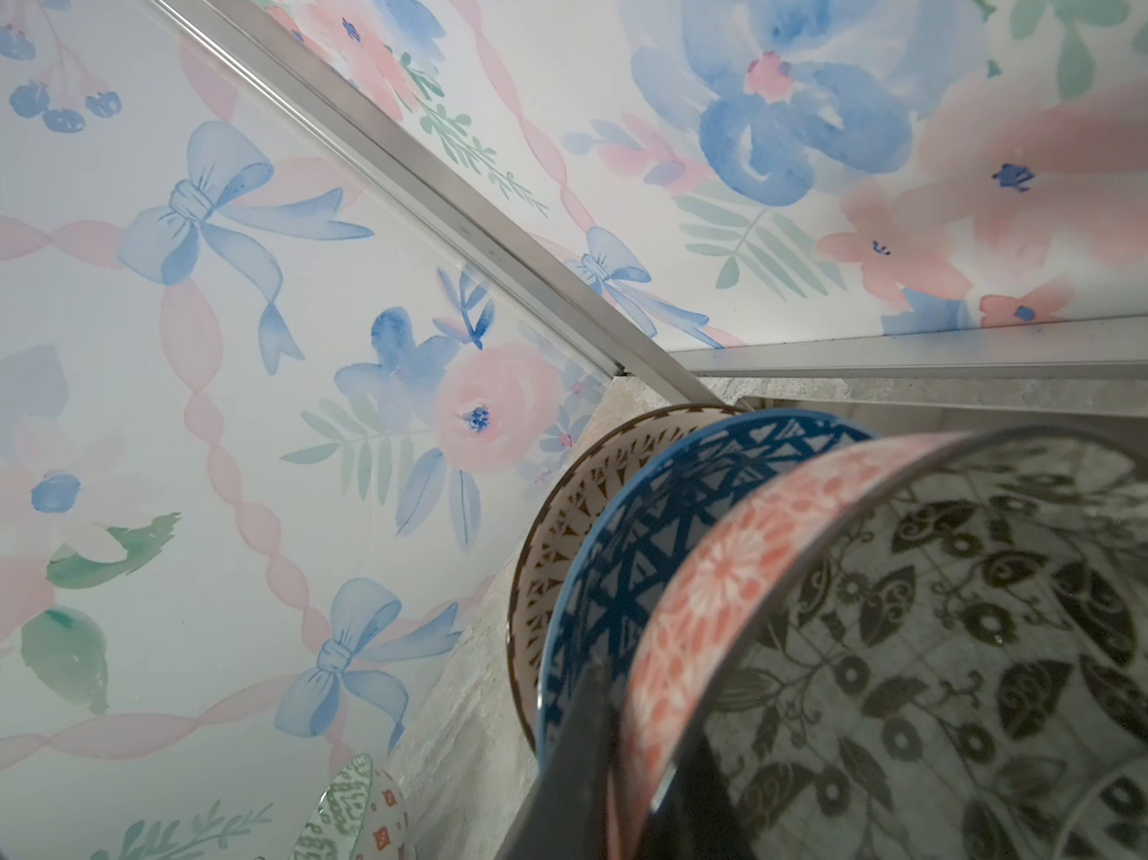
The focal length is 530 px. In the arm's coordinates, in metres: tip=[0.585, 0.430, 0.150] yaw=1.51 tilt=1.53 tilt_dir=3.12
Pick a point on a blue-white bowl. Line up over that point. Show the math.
Blue-white bowl: at (712, 470)
Where the gripper would land: (626, 690)
Offset right in the picture ≈ 0.024 m
Offset up in the picture ≈ 0.041 m
Picture right, in the arm's axes = (cos(yaw), sin(yaw)) = (cos(1.51), sin(1.51)) = (0.061, 0.998)
Picture up, in the arm's axes = (-sin(yaw), cos(yaw)) = (-0.998, 0.061)
Move = offset right × picture right + offset up × picture up = 0.024 × (0.061, 0.998) + 0.041 × (-0.998, 0.061) = (-0.039, 0.026) m
New position = tip + move = (0.585, 0.430) + (-0.039, 0.026) = (0.546, 0.456) m
Distance to move = √((-0.039)² + 0.026²) = 0.047 m
Lined up to begin with (within 0.02 m)? 0.047 ≥ 0.02, so no
